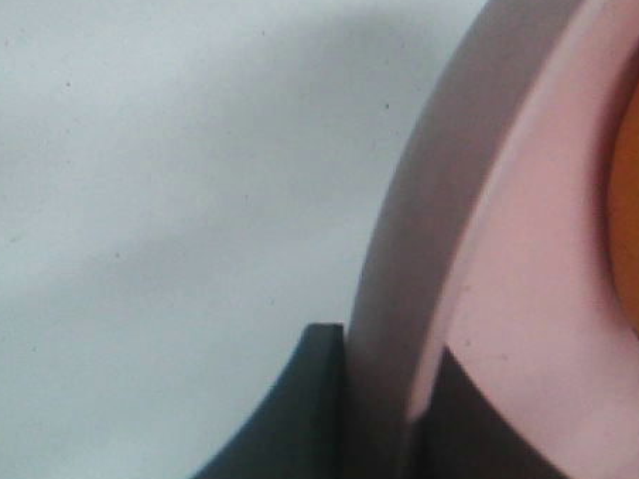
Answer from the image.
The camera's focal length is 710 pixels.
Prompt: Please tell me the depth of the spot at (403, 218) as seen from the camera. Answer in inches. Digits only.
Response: 3.7

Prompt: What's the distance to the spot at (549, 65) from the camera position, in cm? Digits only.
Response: 8.2

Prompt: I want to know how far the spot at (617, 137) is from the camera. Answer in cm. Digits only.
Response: 14.1

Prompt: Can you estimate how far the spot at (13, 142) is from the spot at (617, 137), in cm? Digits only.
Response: 17.2

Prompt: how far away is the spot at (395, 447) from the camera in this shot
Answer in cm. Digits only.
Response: 8.9

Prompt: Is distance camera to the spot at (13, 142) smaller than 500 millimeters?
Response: Yes

